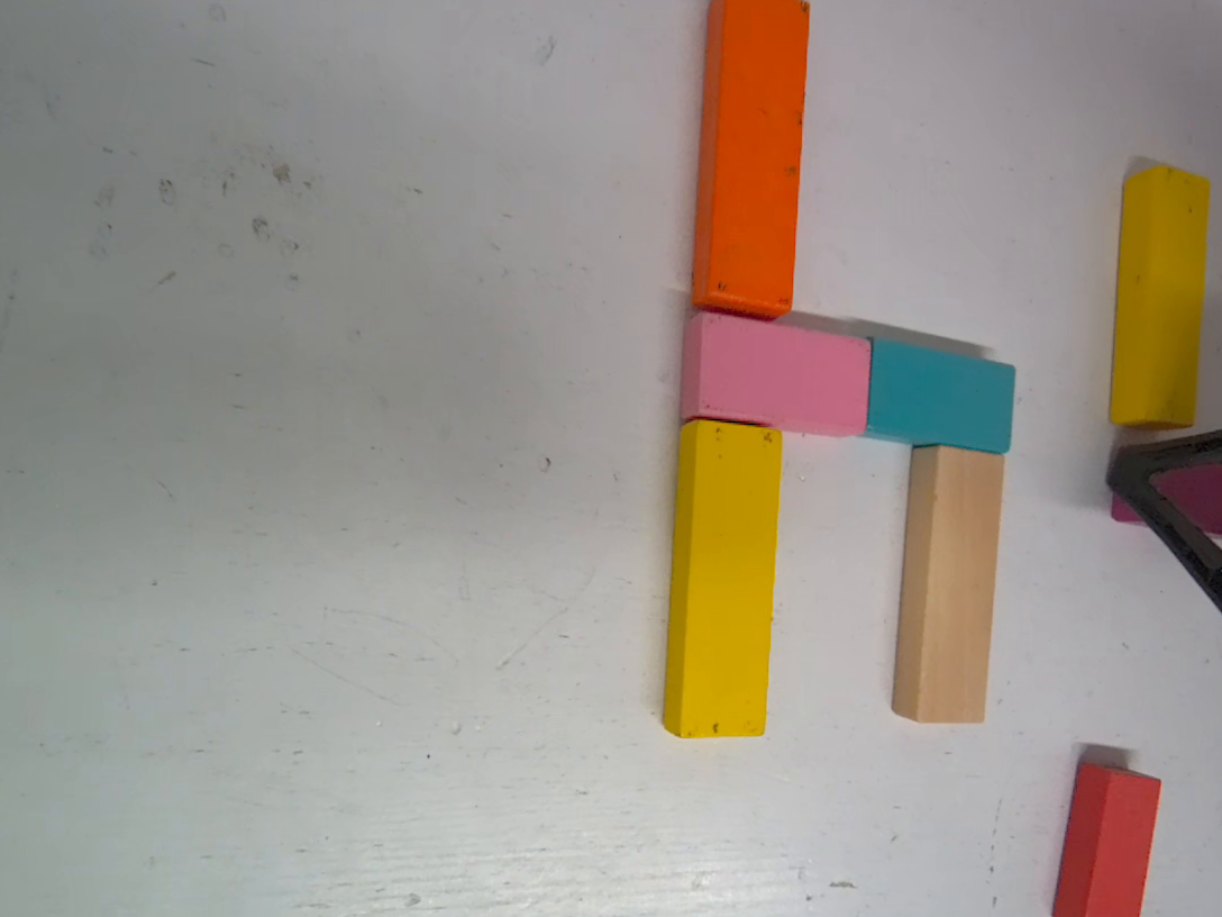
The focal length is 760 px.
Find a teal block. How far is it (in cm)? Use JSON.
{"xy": [940, 400], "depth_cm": 25.0}
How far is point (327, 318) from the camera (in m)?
0.200
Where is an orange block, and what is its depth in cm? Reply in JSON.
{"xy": [760, 21], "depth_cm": 22.4}
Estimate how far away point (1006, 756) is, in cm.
28.6
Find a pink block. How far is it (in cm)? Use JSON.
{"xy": [783, 377], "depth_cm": 22.9}
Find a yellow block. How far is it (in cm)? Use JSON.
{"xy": [730, 456], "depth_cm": 22.5}
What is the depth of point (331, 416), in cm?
20.2
